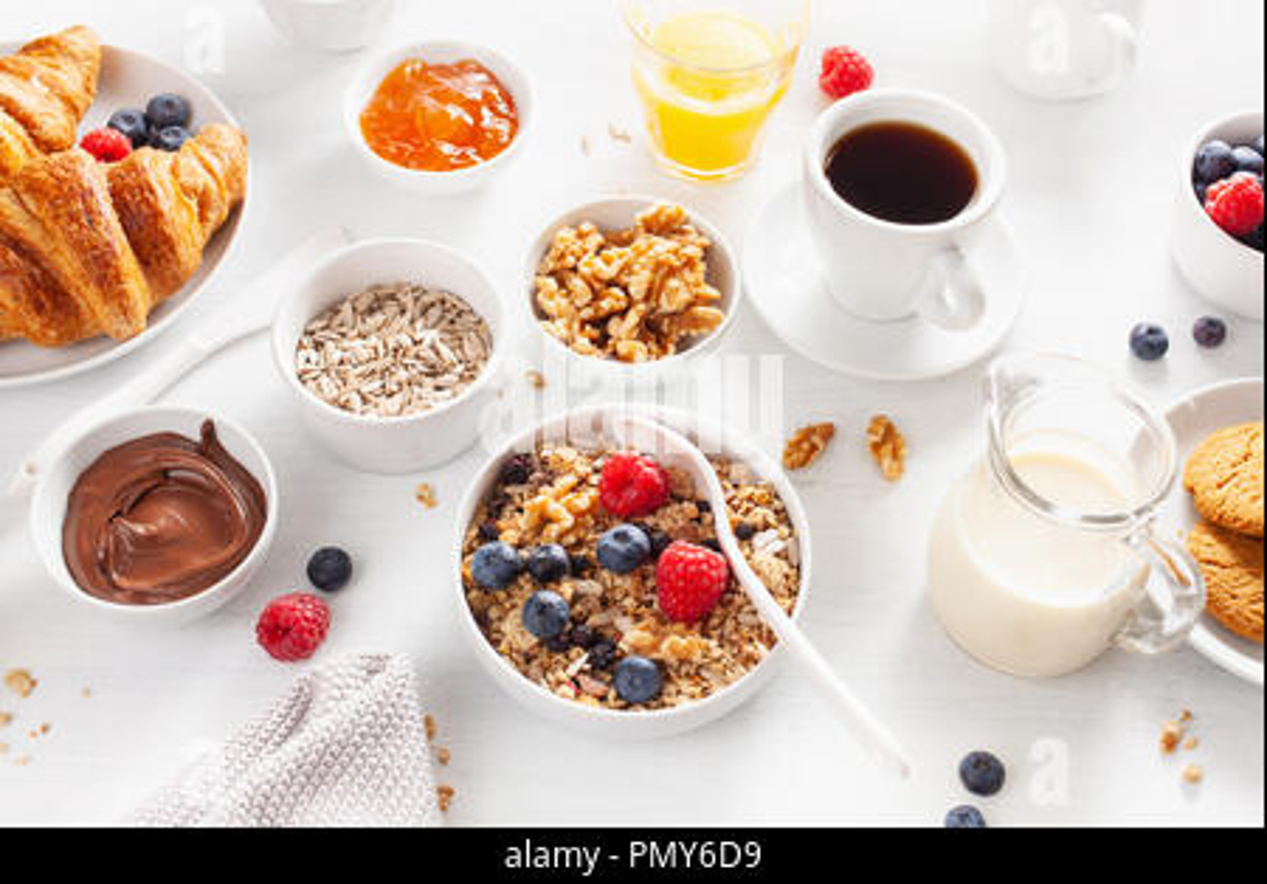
Input: i need the depth for the white ceramic bowl @ (609, 716)
a. 49.5 centimetres
b. 134.9 centimetres
c. 81.7 centimetres
Output: c
Input: i need the depth for the bowl of chocolate spread @ (156, 513)
a. 87.9 centimetres
b. 19.7 centimetres
c. 41.7 centimetres
d. 185.5 centimetres
Output: a
Input: i need the depth for the bowl of berries @ (623, 575)
a. 84.8 centimetres
b. 130.0 centimetres
Output: a
Input: i need the depth for the glass milk pitcher @ (1062, 527)
a. 76.8 centimetres
b. 39.8 centimetres
c. 148.2 centimetres
Output: a
Input: i need the depth for the white saucer @ (854, 336)
a. 58.5 centimetres
b. 94.5 centimetres
Output: b
Input: i need the depth for the spot at pixel (826, 409)
a. 94.0 centimetres
b. 52.0 centimetres
c. 15.9 centimetres
d. 28.8 centimetres
Output: a
Input: How far is the spot at pixel (12, 705) from where the picture was taken?
a. 53.3 centimetres
b. 87.0 centimetres
Output: b
